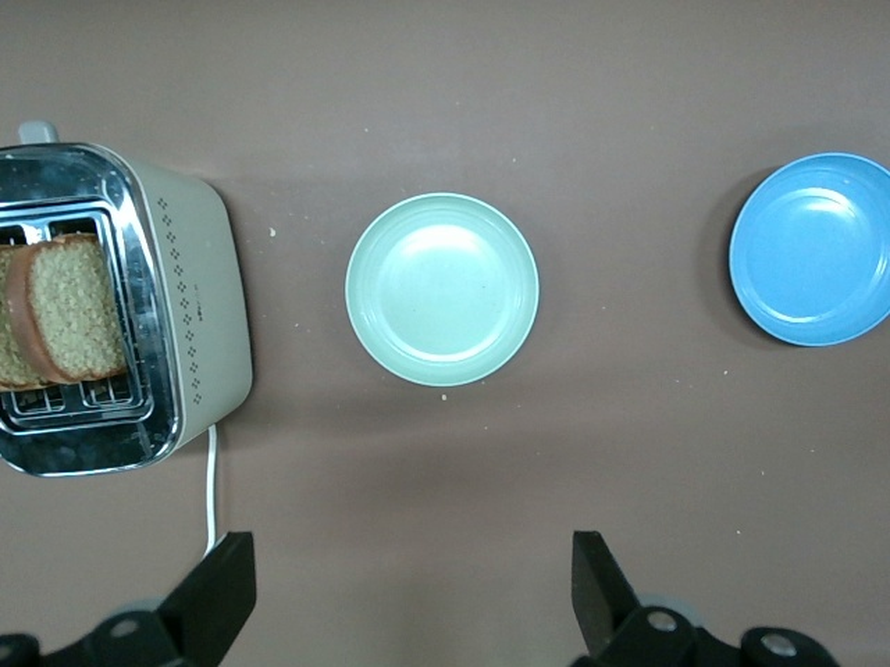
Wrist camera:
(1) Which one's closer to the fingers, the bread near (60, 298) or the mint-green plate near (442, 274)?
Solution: The bread
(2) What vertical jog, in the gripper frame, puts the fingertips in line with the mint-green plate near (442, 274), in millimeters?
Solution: 95mm up
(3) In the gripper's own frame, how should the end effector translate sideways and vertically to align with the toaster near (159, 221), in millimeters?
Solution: 214mm left, 131mm up
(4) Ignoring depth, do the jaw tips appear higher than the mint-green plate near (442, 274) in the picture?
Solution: No
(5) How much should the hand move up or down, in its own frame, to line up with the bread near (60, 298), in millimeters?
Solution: 73mm up
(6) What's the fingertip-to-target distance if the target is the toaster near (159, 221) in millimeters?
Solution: 361mm
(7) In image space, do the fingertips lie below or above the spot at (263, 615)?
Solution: Above
